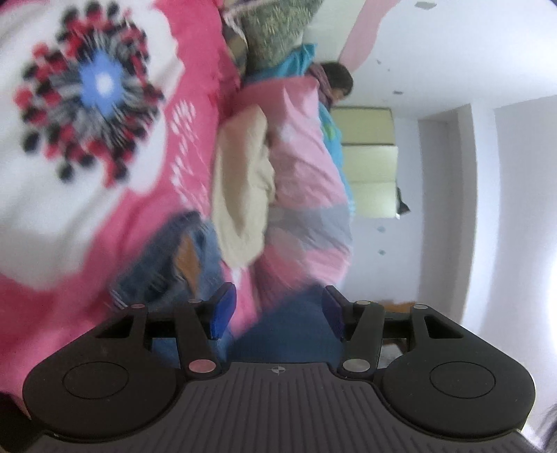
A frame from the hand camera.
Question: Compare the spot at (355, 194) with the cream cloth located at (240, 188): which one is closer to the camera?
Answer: The cream cloth located at (240, 188).

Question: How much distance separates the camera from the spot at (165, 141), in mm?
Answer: 212 mm.

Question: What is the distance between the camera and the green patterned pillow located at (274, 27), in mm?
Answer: 421 mm.

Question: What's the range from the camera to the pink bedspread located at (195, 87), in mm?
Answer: 289 mm.

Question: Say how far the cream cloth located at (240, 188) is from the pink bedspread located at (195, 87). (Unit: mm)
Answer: 183 mm.

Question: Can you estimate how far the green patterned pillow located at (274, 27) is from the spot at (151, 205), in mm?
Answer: 470 mm.

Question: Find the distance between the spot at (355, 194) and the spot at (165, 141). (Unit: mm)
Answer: 2240 mm.

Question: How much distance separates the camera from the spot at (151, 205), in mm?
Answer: 185 mm.

